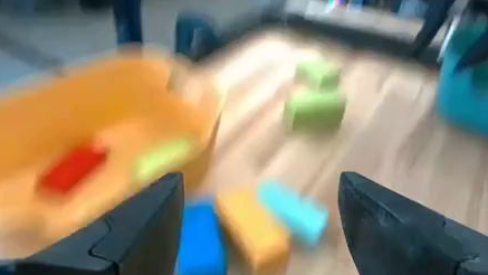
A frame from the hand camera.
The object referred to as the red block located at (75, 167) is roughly 5.6 centimetres long.
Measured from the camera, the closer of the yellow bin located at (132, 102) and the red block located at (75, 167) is the red block.
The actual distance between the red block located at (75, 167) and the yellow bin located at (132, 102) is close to 9.3 centimetres.
